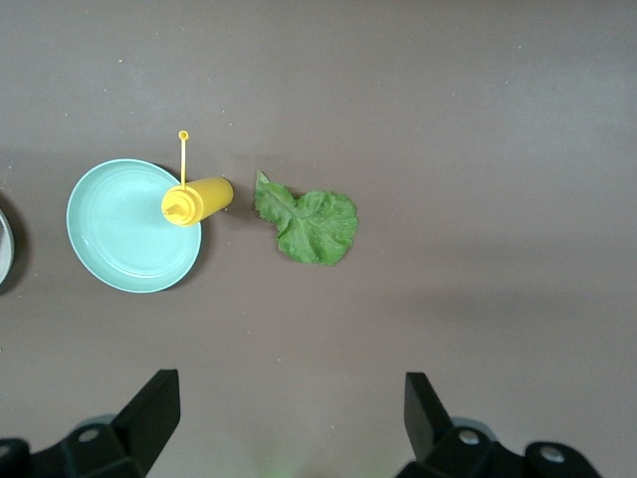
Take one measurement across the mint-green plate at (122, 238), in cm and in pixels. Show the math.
Physical size ≈ 20.0 cm
Opposite edges: (100, 164), (164, 289)
Apparent size = √((164 - 100)² + (289 - 164)²) = 140 px
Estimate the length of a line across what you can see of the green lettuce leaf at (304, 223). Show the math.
Physical size ≈ 14.4 cm
Opposite edges: (257, 210), (352, 236)
Apparent size = √((352 - 257)² + (236 - 210)²) = 98 px
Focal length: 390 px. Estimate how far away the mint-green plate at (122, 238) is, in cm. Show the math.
Distance = focal length × physical size / apparent size = 390 × 20.0 / 140 = 55.7 cm
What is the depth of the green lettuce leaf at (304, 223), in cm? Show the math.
Distance = focal length × physical size / apparent size = 390 × 14.4 / 98 = 57.3 cm
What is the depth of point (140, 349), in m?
0.630
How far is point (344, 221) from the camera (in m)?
0.564
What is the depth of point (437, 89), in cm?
52.5
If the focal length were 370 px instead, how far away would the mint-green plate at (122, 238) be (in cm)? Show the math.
Distance = focal length × physical size / apparent size = 370 × 20.0 / 140 = 52.9 cm
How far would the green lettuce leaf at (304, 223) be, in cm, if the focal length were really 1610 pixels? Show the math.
Distance = focal length × physical size / apparent size = 1610 × 14.4 / 98 = 236.6 cm
